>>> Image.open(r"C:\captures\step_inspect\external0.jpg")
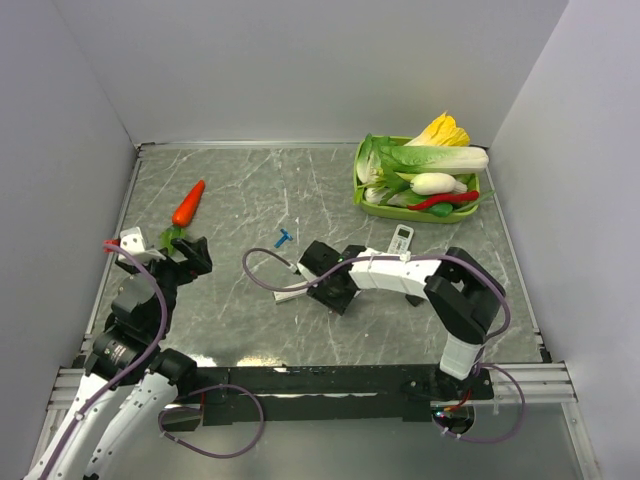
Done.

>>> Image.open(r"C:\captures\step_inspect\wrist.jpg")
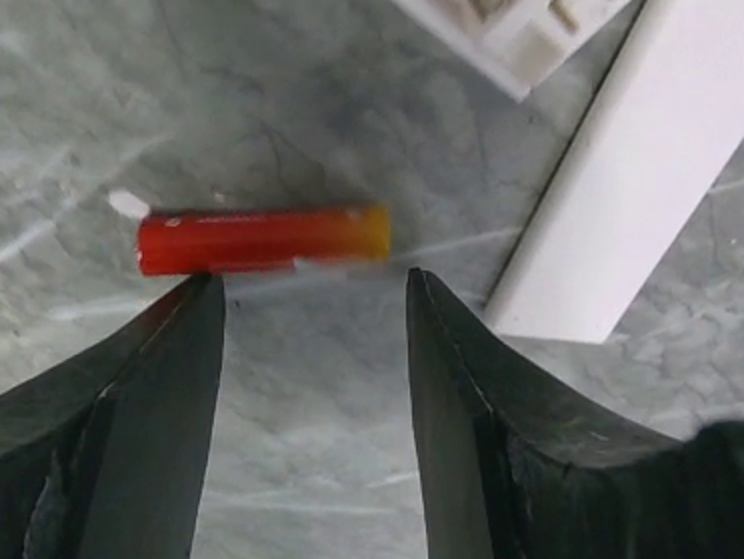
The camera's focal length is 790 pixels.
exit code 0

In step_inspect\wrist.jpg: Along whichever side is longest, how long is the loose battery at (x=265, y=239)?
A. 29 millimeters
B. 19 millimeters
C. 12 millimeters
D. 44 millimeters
D
